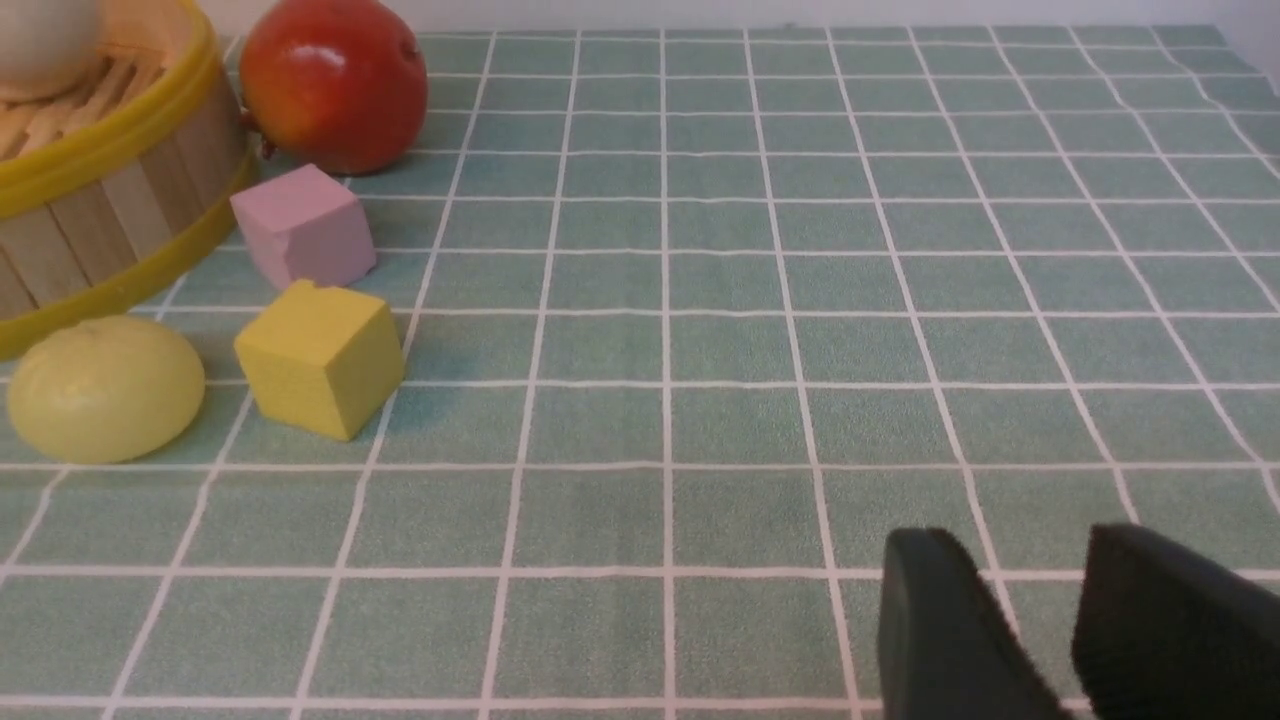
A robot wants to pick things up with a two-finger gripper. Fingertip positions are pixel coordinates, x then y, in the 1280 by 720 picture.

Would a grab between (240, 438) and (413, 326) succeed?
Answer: Yes

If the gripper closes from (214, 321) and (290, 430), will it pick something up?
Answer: No

